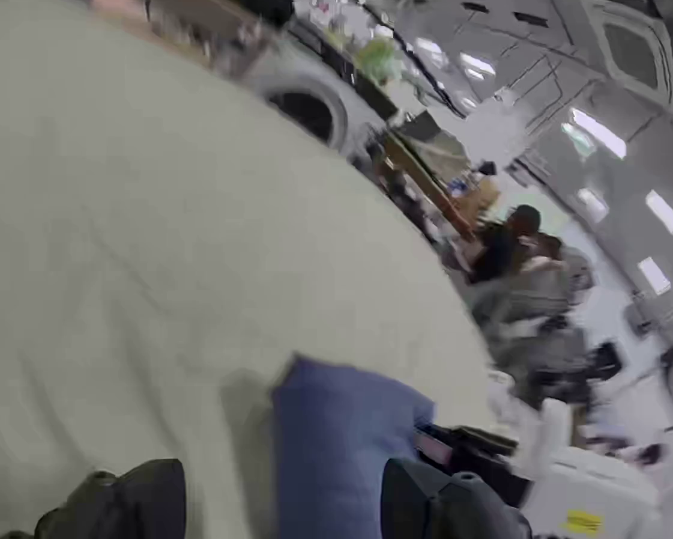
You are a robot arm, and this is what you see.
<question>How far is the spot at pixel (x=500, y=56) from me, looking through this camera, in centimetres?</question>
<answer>617.1 centimetres.</answer>
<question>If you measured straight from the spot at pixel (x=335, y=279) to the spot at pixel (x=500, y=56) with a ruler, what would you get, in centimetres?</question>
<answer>834.4 centimetres.</answer>
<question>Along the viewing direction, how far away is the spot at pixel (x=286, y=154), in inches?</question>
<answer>21.5 inches.</answer>
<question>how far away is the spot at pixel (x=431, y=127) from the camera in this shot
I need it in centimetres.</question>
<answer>169.0 centimetres.</answer>
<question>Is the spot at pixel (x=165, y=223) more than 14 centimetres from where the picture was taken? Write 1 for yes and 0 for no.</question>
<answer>1</answer>
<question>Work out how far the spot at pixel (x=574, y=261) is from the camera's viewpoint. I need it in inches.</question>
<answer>52.8 inches.</answer>
